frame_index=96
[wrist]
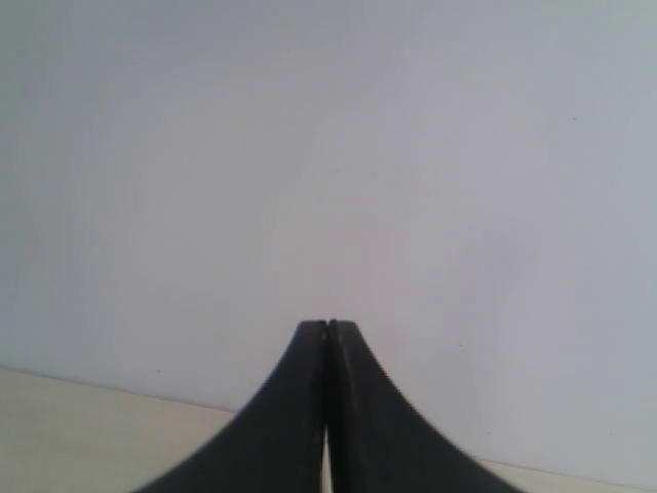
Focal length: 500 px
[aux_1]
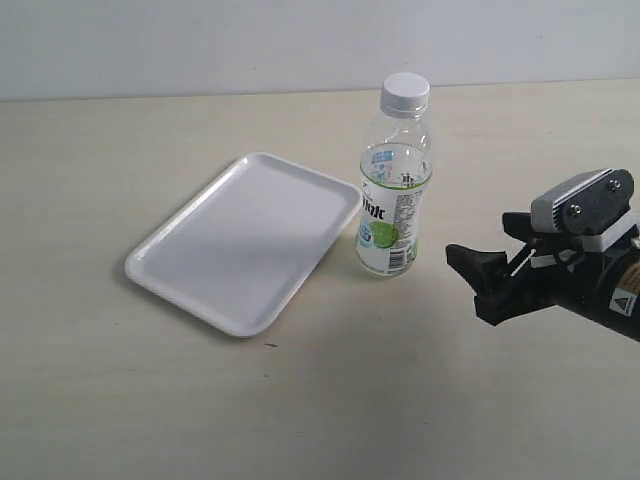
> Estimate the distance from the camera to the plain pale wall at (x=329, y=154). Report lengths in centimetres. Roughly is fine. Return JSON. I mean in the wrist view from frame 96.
{"answer_cm": 64}
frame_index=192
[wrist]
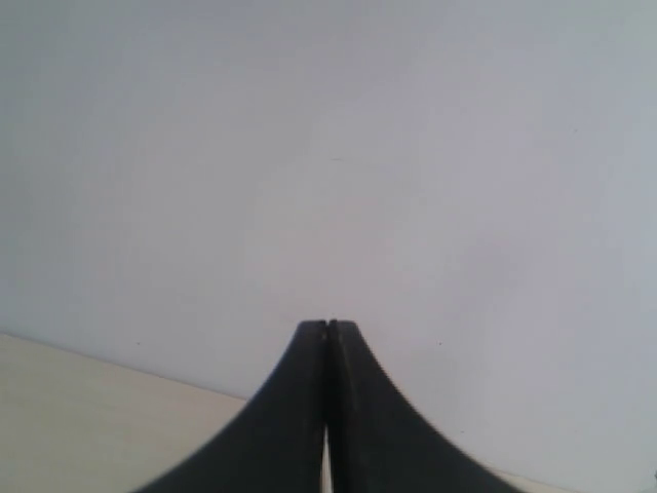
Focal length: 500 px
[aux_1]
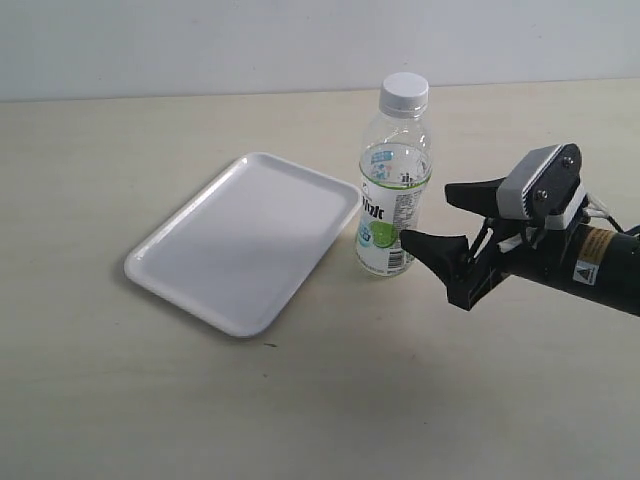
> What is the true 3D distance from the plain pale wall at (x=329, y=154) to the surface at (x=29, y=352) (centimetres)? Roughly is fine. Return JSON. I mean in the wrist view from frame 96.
{"answer_cm": 45}
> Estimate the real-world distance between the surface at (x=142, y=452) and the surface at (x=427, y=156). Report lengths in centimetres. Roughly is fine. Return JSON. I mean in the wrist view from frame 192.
{"answer_cm": 47}
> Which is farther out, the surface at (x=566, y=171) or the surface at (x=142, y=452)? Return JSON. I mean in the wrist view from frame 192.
{"answer": "surface at (x=566, y=171)"}
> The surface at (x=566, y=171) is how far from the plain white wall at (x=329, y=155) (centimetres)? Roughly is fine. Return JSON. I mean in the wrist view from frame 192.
{"answer_cm": 32}
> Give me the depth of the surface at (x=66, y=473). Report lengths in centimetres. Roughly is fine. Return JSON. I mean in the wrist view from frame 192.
{"answer_cm": 45}
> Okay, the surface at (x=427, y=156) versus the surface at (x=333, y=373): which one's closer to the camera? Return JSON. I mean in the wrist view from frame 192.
{"answer": "surface at (x=333, y=373)"}
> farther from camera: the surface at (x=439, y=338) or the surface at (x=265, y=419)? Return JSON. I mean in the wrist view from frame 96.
{"answer": "surface at (x=439, y=338)"}
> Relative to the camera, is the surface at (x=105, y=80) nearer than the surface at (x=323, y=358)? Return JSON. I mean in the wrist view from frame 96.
{"answer": false}
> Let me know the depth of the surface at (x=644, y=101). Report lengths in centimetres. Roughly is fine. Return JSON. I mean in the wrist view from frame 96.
{"answer_cm": 68}
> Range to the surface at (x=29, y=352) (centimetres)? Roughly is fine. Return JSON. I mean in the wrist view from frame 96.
{"answer_cm": 64}
